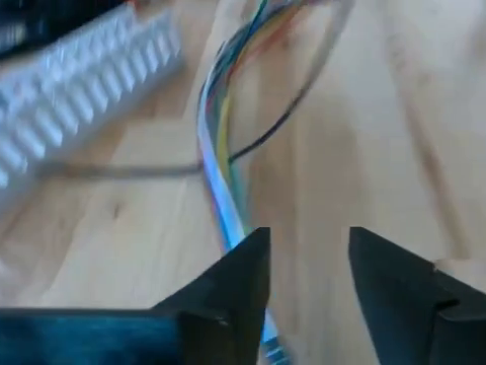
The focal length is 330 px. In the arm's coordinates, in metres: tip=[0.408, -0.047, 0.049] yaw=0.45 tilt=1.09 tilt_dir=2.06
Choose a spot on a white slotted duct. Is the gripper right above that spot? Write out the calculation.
White slotted duct: pixel (27, 117)
Spot straight below the gripper: (311, 315)
Gap right in the picture ≈ -0.192 m
Gap up in the picture ≈ 0.132 m
Picture right, in the arm's axes = (cos(yaw), sin(yaw)) = (cos(0.45), sin(0.45)) = (0.900, 0.435)
Picture up, in the arm's axes = (-sin(yaw), cos(yaw)) = (-0.435, 0.900)
Move = gap right · picture right + gap up · picture up = -0.192 · (0.900, 0.435) + 0.132 · (-0.435, 0.900) = (-0.230, 0.035) m
Goal = tip + move = (0.408, -0.047) + (-0.230, 0.035) = (0.178, -0.012) m
Distance to move = √((-0.230)² + 0.035²) = 0.233 m
Lined up (within 0.02 m)? 0.233 ≥ 0.02, so no
